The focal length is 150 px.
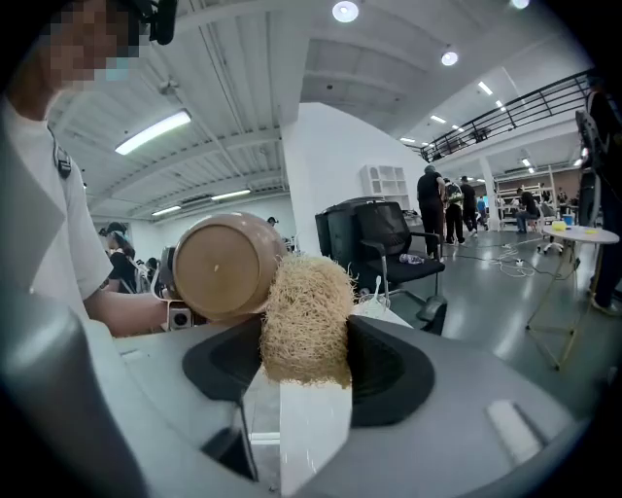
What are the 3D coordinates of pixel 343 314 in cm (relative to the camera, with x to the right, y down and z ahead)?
(2.3, 4.6, 8.9)

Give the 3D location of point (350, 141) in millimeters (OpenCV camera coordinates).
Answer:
(907, -2150, 2679)

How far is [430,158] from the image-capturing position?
4576mm

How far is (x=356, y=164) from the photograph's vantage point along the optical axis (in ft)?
8.971

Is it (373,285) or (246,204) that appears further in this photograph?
(246,204)

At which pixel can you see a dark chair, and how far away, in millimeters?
(389,242), 1271 millimeters

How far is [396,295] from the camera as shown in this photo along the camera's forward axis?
1.421 m

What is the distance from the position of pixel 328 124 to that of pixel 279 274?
3.553 m

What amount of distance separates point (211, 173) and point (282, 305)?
4.233m

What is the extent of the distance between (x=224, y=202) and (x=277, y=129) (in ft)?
10.701

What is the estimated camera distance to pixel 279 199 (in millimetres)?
4794

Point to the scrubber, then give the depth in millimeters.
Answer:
[306, 317], 85 millimeters

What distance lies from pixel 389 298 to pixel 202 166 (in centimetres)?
415.0

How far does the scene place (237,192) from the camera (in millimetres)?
3955

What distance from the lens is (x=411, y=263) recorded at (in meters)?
1.010

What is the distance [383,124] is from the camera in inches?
197.86

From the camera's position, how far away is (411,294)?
4.334ft

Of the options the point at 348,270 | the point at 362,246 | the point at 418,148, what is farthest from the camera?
the point at 418,148
